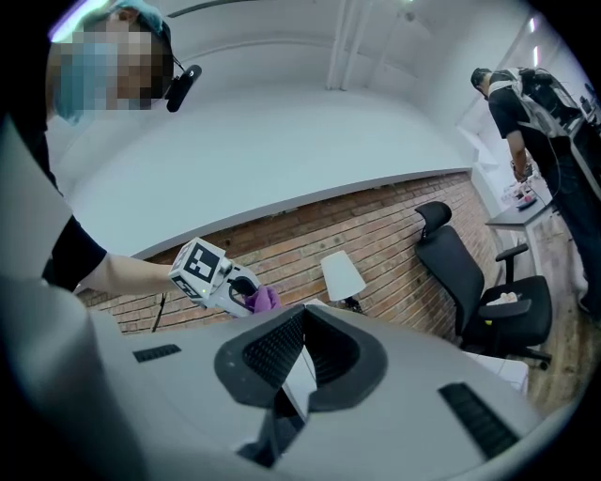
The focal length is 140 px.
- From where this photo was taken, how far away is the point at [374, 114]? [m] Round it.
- 1.04 metres
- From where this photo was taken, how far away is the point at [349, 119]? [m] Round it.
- 0.92 metres
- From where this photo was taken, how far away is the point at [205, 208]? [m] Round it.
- 0.57 metres
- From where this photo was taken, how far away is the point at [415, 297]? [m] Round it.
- 0.65 metres
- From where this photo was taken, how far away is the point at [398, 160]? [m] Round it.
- 0.82 metres
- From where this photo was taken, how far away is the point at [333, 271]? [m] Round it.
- 0.54 metres
